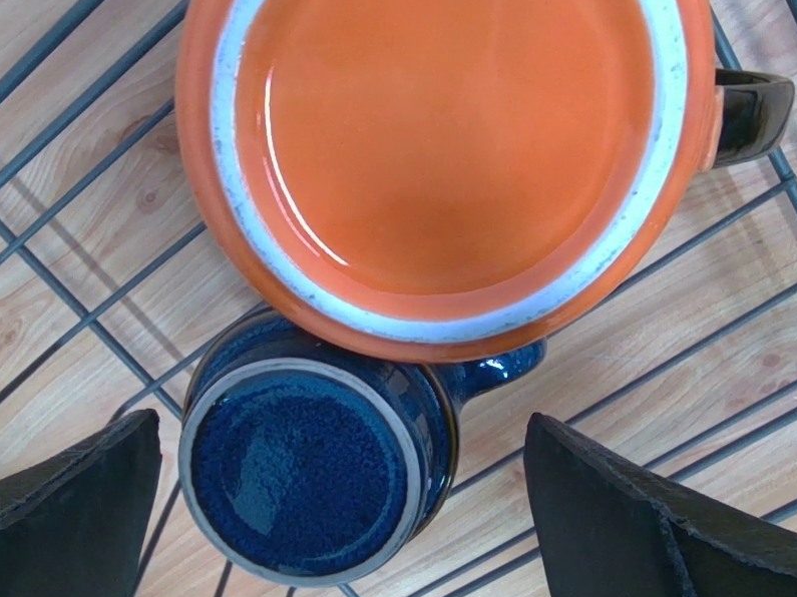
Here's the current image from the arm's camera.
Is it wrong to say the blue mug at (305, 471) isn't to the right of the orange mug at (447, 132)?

No.

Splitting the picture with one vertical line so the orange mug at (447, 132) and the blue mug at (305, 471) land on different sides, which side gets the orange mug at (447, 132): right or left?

Right.

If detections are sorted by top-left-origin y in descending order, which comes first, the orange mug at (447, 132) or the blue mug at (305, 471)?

The blue mug.

